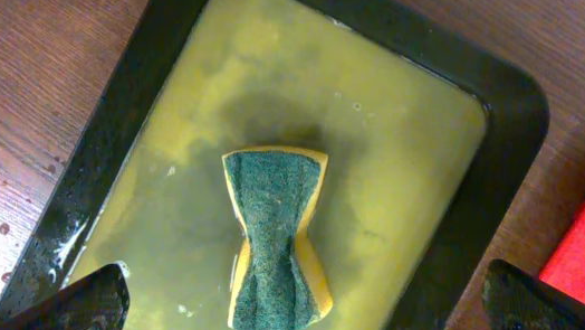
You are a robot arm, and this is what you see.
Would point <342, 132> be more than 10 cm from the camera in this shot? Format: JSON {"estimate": true}
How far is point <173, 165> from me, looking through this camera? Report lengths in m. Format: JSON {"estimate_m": 0.206}
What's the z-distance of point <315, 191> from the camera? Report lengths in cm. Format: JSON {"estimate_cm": 18.6}
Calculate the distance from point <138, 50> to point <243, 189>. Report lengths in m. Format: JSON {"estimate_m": 0.083}
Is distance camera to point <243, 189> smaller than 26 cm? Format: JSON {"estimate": true}
